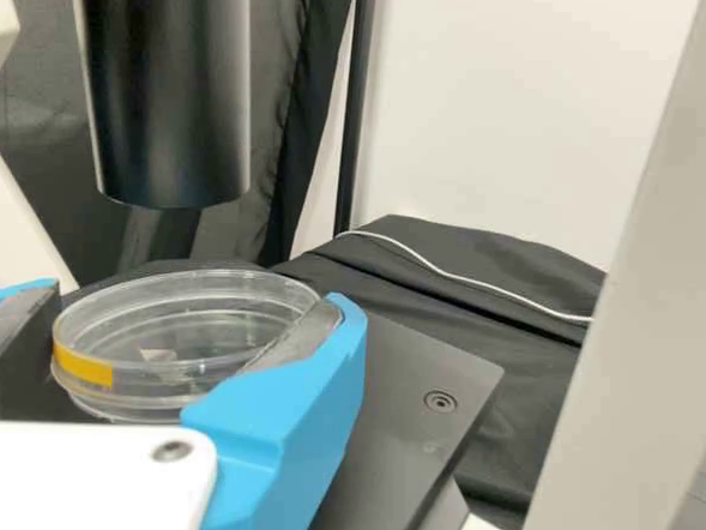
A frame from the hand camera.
What's the camera depth reading for the microscope stage at x=436, y=363? Give it in cm. Tell me briefly. Write N/A for anything that's not in the picture. Looks like 22.6 centimeters.
between the point at x=502, y=297 and the point at x=644, y=276 which is further from camera
Tell me briefly. The point at x=502, y=297 sits farther back.
The point at x=119, y=1 — depth? Give it in cm. Tell me briefly. That's 12.2 centimeters.
